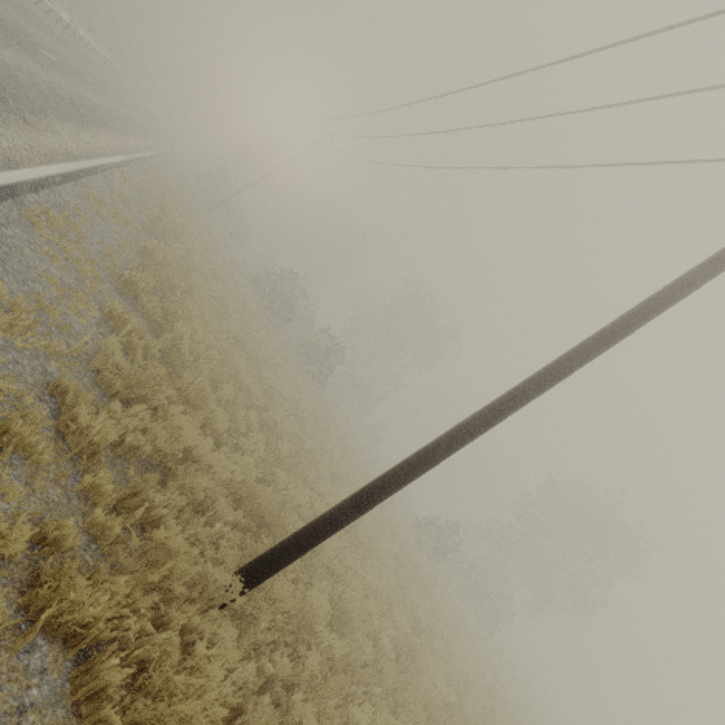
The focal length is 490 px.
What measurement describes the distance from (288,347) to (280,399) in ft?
45.4

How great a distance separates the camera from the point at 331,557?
33.0 ft

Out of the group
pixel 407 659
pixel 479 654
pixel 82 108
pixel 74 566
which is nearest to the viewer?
pixel 74 566

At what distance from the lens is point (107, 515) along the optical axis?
4863 mm

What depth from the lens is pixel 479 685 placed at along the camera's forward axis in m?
15.7

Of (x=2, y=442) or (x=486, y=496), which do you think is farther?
(x=486, y=496)

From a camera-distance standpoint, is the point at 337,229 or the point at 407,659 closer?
the point at 407,659

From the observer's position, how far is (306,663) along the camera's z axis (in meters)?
6.20

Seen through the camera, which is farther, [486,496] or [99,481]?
[486,496]

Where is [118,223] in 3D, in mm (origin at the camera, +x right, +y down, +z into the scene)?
(-6239, -3493, 13428)

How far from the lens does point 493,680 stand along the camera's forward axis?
748 inches

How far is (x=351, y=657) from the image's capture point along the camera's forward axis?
7.29m

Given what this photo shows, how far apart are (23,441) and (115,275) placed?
659 centimetres

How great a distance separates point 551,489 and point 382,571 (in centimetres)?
2621

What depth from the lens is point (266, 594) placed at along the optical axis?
6.61 metres

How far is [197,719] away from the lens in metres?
3.55

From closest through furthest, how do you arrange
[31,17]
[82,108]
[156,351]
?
[156,351] < [82,108] < [31,17]

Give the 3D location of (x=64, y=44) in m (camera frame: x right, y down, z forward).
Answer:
(-14.17, -15.03, 25.94)

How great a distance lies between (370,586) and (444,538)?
18.5m

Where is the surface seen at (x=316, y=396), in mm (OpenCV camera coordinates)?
(-2417, 1928, 26510)
